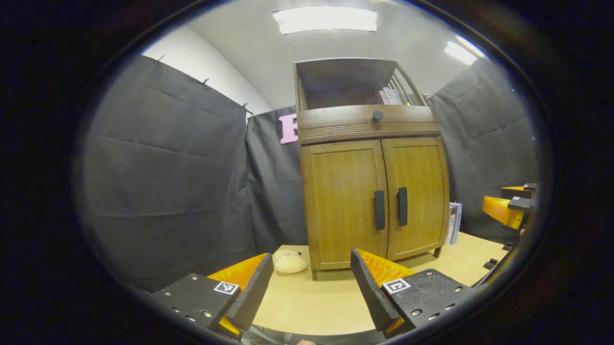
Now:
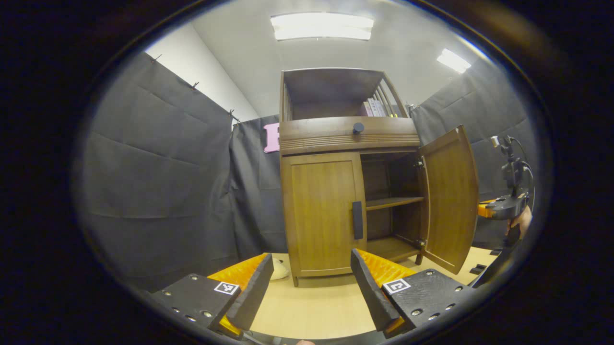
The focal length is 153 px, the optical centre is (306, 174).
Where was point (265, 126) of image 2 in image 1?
[280, 118]
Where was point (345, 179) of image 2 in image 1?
[366, 168]
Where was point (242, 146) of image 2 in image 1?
[258, 139]
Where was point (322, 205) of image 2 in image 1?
[343, 195]
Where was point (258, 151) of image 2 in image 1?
[274, 142]
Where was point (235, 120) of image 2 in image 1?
[249, 113]
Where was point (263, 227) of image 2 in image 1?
[281, 219]
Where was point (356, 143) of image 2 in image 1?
[376, 130]
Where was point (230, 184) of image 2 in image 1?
[248, 176]
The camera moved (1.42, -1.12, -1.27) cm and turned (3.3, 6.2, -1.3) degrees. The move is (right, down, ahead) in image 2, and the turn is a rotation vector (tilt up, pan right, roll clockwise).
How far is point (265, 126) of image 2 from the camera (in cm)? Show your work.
Same point in image 1: (280, 118)
Lens distortion: too large to triangulate
Depth ≈ 145.8 cm
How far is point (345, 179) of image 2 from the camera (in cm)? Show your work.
Same point in image 1: (366, 168)
Lens distortion: small
Corrected for the turn = (366, 168) rotated by (-3.3, -6.2, 1.3) degrees = (348, 178)
Shift in x = 348 - 345 = 3 px, too small to triangulate
Depth ≈ 53.8 cm
